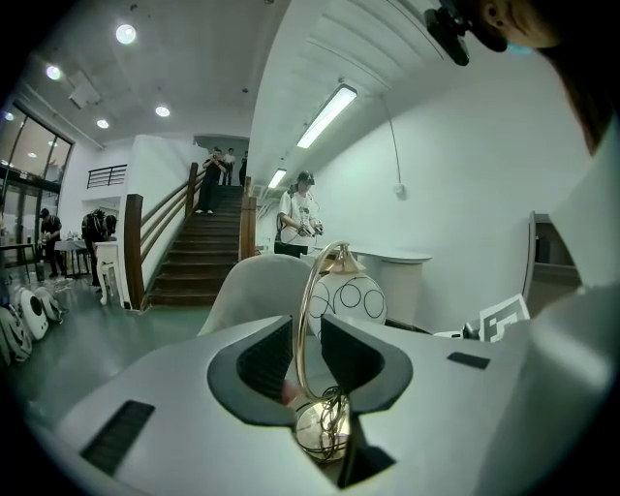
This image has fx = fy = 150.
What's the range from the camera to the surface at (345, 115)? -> 162.8 cm
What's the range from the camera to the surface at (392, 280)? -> 83.8 cm
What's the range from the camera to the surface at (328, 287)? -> 20.1 cm
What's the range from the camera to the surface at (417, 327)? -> 100.9 cm
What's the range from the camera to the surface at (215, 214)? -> 296.1 cm
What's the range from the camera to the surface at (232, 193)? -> 383.4 cm
